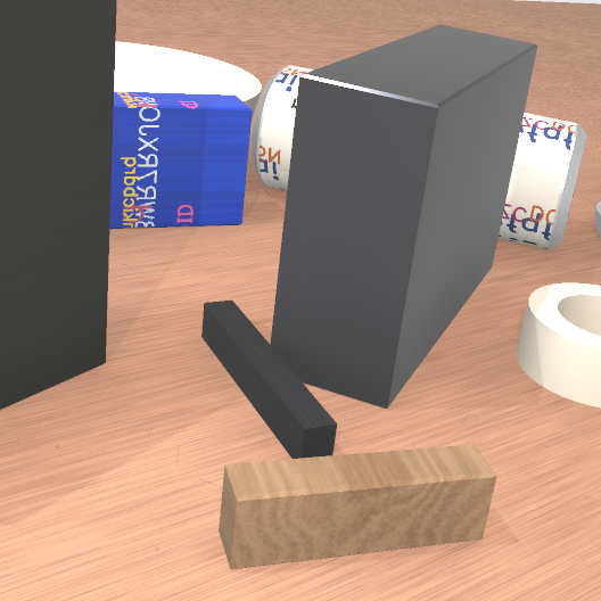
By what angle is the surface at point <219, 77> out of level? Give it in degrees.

78

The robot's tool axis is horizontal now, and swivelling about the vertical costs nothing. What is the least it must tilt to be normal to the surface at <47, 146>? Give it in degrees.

0

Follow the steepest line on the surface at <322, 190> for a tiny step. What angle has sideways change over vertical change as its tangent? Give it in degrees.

0

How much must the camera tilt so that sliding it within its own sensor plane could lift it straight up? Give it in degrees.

25

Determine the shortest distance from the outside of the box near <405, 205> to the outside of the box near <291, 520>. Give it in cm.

4.5

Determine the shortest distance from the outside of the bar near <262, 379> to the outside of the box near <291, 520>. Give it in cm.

2.1

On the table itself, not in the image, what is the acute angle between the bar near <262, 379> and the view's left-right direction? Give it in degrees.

65

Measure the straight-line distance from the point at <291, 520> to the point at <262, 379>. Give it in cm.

6.1

